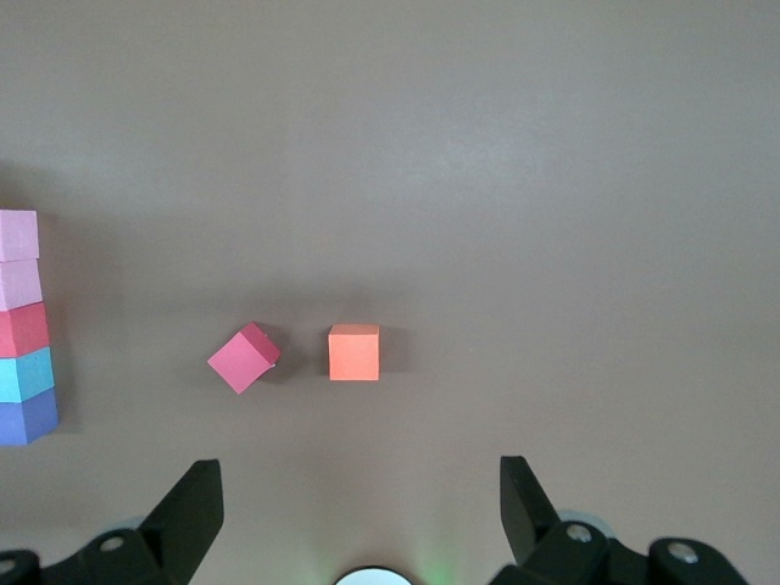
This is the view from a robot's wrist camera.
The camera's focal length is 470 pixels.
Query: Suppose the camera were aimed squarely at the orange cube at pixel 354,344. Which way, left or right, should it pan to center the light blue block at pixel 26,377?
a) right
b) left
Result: b
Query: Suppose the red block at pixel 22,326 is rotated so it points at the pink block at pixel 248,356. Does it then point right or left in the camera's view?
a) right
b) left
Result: a
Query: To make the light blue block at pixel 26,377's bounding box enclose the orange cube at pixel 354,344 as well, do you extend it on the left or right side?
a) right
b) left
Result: a
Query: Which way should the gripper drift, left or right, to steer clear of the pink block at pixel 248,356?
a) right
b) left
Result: a
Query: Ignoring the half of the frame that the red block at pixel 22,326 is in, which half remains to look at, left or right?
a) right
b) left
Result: a
